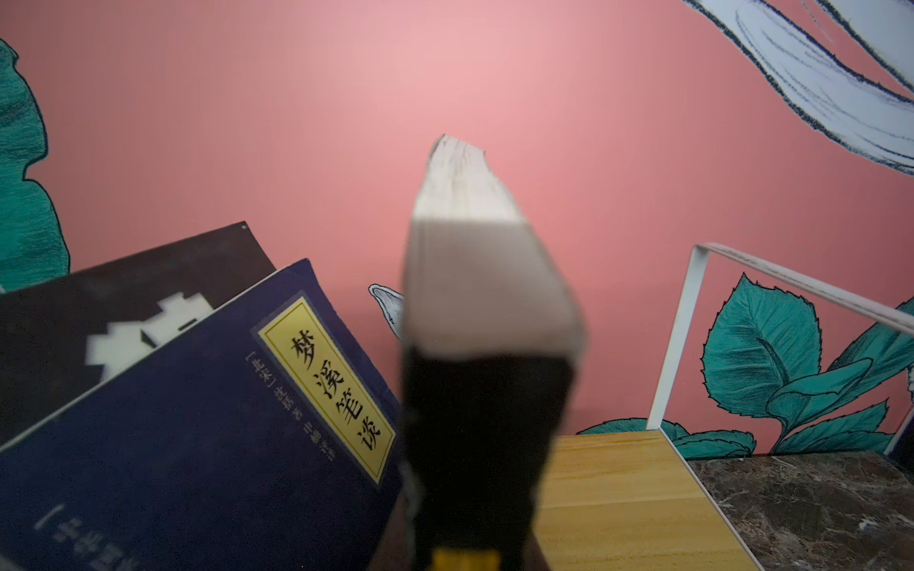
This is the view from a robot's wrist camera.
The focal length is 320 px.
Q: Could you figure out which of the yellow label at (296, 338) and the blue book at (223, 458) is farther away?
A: yellow label
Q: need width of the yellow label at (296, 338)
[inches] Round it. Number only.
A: 1
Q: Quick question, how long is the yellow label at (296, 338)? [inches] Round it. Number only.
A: 3
